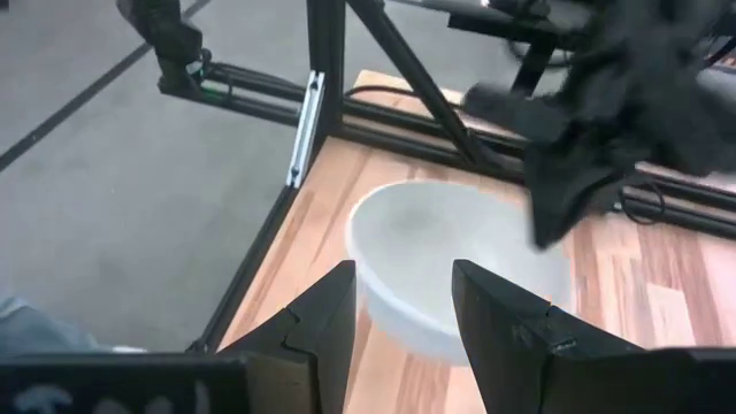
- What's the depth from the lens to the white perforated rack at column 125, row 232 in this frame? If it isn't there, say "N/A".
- N/A
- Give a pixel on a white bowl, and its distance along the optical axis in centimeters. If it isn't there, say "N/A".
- column 437, row 246, 28.4 centimetres
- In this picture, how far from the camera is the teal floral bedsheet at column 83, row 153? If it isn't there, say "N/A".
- N/A
